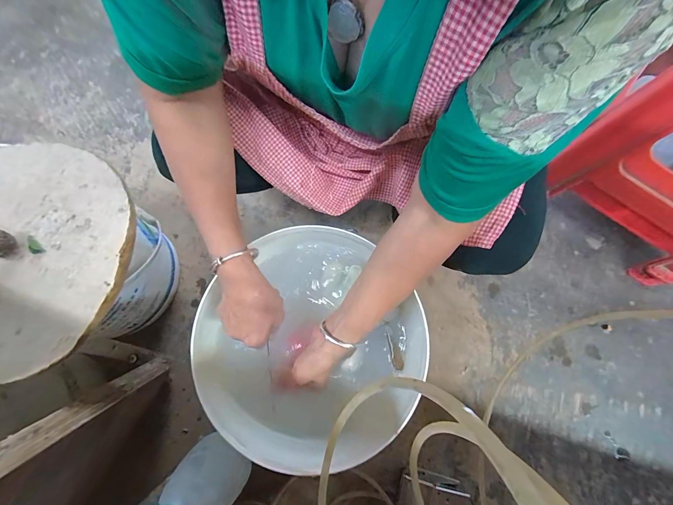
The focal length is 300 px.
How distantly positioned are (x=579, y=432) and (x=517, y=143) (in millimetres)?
699

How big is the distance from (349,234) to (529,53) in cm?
27.7

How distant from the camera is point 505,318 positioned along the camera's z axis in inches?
25.16

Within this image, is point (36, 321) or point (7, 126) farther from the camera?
point (7, 126)

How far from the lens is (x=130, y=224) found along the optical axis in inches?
14.67

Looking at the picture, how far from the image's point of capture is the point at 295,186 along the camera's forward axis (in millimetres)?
364

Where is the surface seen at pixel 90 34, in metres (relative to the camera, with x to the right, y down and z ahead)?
(-0.675, -0.598, 0.810)

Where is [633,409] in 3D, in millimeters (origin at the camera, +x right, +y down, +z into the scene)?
(614, 324, 612)

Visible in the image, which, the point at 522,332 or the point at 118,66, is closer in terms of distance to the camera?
the point at 522,332

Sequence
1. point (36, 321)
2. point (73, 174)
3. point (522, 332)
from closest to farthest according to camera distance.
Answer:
1. point (36, 321)
2. point (73, 174)
3. point (522, 332)

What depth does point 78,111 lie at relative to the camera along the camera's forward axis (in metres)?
0.76

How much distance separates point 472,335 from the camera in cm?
63.3

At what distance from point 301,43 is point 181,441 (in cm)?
70.5

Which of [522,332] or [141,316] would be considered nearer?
[141,316]

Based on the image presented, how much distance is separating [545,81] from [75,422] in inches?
20.27

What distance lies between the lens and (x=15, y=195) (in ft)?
1.30

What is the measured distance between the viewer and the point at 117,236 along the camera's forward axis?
368 mm

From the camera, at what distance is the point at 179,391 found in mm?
616

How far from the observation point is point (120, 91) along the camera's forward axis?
2.531 ft

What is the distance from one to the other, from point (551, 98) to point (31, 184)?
0.57 metres

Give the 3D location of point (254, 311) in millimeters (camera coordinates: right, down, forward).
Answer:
(-90, 65, 324)

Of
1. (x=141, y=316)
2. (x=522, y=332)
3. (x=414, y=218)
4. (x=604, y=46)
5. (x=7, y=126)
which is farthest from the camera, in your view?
(x=7, y=126)

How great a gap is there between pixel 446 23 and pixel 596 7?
0.07 meters
